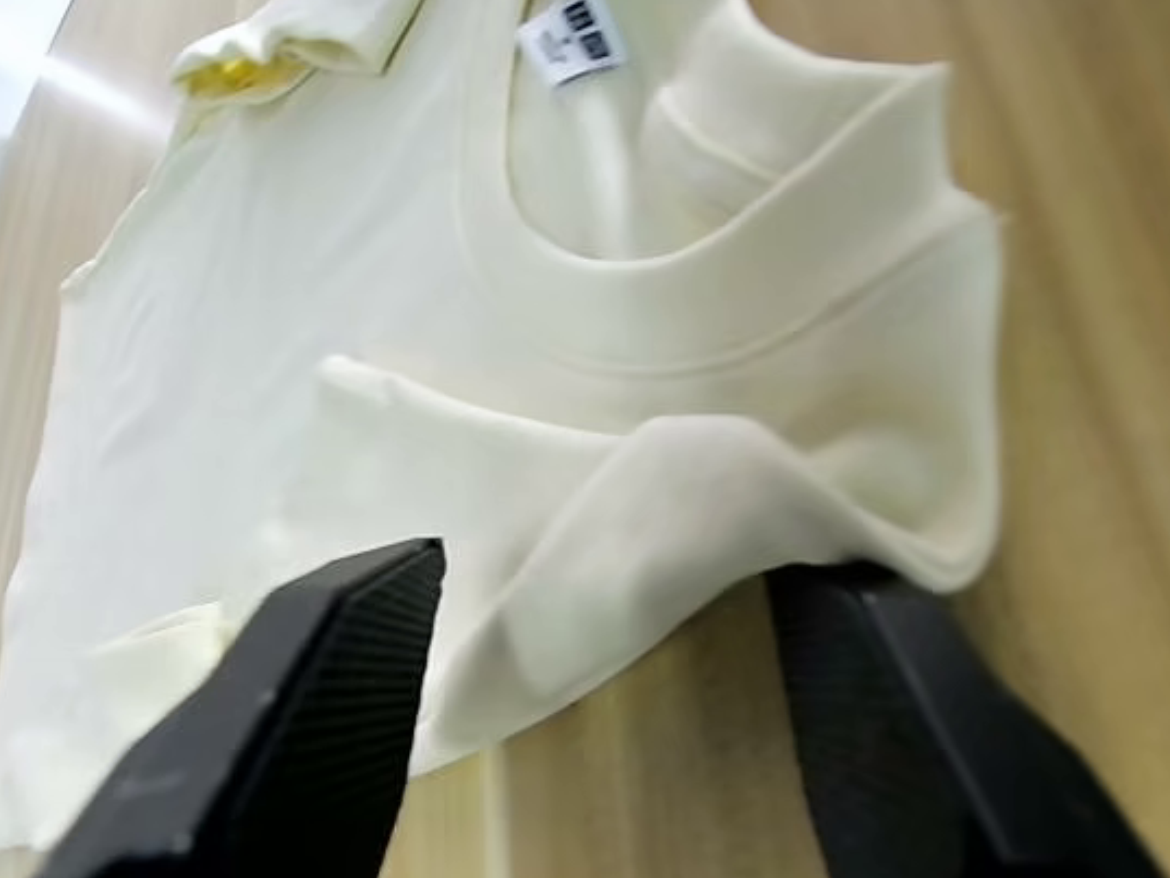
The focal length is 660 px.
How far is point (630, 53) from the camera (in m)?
0.131
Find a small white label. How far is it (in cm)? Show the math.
Position in the image: (571, 42)
Edges: (530, 61), (610, 21)
Apparent span = sqrt((610 - 530)**2 + (61 - 21)**2) = 89 px
Actual span ~ 2.1 cm
Depth = focal length * actual span / apparent span = 660 * 2.1 / 89 = 15.6 cm
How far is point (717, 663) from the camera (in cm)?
11.1
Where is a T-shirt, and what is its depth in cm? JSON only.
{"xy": [639, 327], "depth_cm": 11.6}
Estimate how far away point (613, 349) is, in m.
0.119
